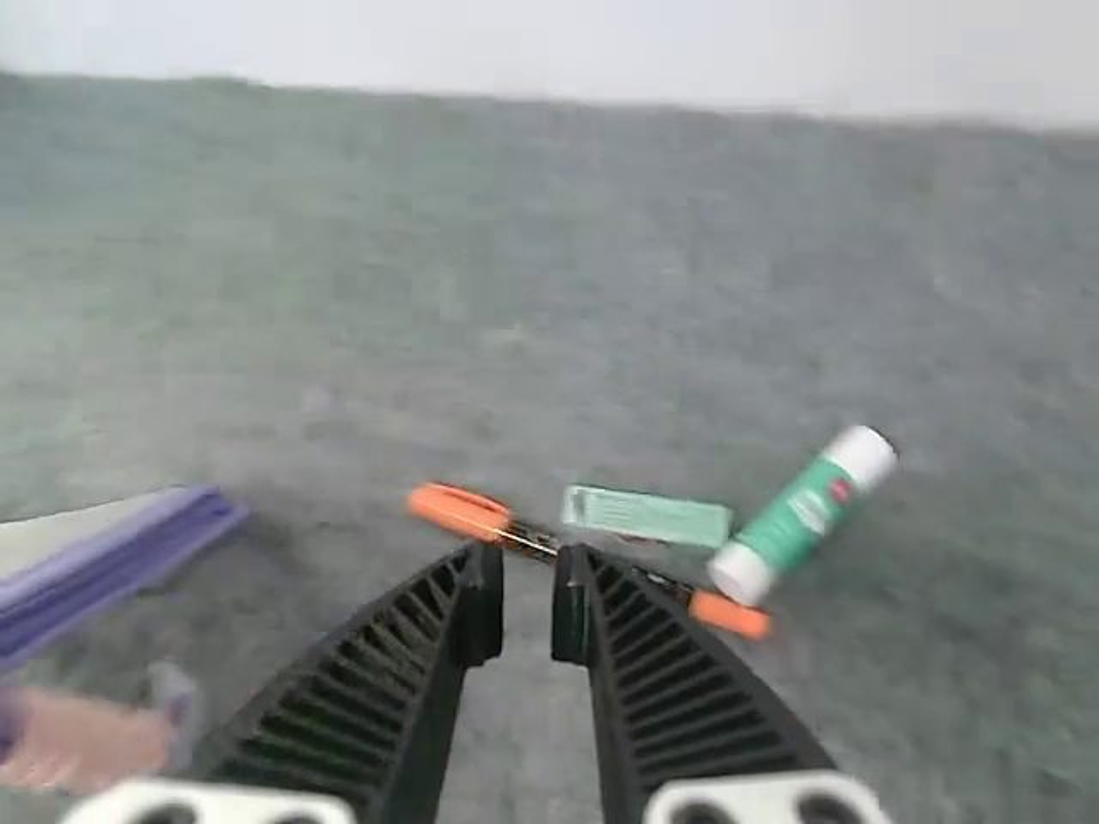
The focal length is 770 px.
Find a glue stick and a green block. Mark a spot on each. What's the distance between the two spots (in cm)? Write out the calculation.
Glue stick: at (801, 515), depth ≈ 28.3 cm
Green block: at (646, 512), depth ≈ 29.4 cm
Difference across the image ≈ 5.5 cm
Depth difference = 29.4 - 28.3 = 1.1 cm
Straight-line distance = sqrt(difference across the image^2 + depth difference^2) = sqrt(5.5^2 + 1.1^2) = 5.6 cm
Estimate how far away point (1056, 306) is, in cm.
34.3
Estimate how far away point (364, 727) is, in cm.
8.6
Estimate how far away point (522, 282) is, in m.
0.371
